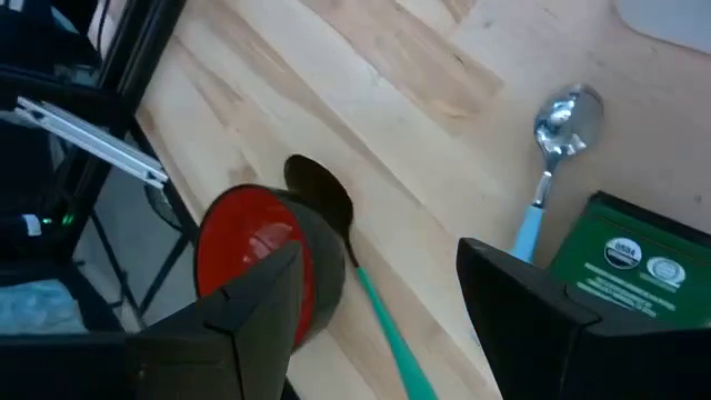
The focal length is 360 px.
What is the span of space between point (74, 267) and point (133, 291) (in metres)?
0.617

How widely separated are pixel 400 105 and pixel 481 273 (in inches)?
6.79

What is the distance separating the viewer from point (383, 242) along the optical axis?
0.824 feet

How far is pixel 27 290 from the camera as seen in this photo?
2056mm

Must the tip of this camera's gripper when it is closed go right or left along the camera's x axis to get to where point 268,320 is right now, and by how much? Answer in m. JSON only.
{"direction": "left", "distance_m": 0.027}

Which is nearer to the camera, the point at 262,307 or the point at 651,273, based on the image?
the point at 262,307

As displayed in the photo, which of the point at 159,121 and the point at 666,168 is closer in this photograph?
the point at 666,168

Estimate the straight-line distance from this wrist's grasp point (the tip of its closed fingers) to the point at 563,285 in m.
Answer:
0.047

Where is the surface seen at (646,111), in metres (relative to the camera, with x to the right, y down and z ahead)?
(0.142, -0.042, 0.174)

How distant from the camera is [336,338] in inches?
10.73

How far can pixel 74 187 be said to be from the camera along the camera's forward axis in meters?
0.505

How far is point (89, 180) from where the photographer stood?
486mm

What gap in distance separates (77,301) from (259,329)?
8.794 feet

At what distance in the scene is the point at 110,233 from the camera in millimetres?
2310

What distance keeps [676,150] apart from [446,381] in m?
0.176

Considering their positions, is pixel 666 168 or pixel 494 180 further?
pixel 494 180

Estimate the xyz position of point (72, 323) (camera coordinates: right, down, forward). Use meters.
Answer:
(-1.538, 0.691, 1.961)

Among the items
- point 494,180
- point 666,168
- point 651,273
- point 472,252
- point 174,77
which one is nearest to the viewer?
point 472,252

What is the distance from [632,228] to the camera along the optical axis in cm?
15.3

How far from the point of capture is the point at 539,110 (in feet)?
0.653

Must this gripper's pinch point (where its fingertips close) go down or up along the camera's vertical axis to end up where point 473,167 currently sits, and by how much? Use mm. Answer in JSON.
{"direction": "up", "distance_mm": 37}

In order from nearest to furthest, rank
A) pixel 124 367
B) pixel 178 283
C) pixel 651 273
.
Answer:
1. pixel 124 367
2. pixel 651 273
3. pixel 178 283

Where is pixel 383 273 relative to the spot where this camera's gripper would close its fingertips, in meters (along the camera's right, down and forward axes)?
(0.011, 0.034, 0.142)

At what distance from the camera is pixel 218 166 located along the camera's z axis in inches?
13.80

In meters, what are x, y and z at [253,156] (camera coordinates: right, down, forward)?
(-0.089, -0.038, 0.324)

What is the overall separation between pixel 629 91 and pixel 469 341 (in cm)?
16.1

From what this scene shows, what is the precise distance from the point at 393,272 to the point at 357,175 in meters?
0.074
